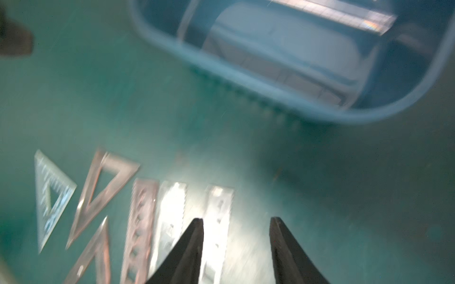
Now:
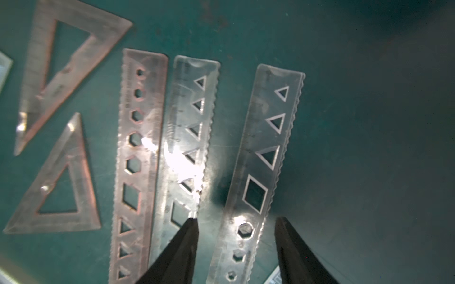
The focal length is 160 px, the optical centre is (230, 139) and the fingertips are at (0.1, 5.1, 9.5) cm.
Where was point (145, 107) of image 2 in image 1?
[144, 212]
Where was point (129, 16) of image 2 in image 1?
[140, 160]
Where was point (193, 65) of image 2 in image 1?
[172, 186]
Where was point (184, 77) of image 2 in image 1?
[166, 193]
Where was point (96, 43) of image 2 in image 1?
[121, 175]
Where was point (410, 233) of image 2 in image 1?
out of view
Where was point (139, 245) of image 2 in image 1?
out of view
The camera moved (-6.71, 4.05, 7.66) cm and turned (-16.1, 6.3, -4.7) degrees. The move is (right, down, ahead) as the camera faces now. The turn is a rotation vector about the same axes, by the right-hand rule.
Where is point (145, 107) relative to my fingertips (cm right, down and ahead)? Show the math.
Same point in image 1: (144, 212)
Lens distortion: small, but non-square pixels can throw off triangulation
Depth: about 11.7 cm
Right of the camera = (x - centre x) * depth / focal length = (145 - 230) * 11.7 / 160 = -6.2 cm
Down from the camera = (y - centre y) * depth / focal length = (107 - 139) * 11.7 / 160 = -2.3 cm
Offset = (right, down, depth) - fingertips = (-6.2, -2.3, 11.7) - (0.1, 5.1, 9.5) = (-6.3, -7.4, 2.2) cm
Is that point where the fingertips would close? no
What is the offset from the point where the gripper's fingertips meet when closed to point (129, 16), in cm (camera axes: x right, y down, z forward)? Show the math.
Same point in image 1: (140, 160)
Lens distortion: small, but non-square pixels can throw off triangulation
Depth: about 11.2 cm
Right of the camera: about -7.2 cm
Down from the camera: about -8.1 cm
Offset = (right, down, depth) - fingertips = (-7.2, -8.1, 11.2) - (0.1, 5.1, 9.5) = (-7.3, -13.2, 1.7) cm
Is that point where the fingertips would close? no
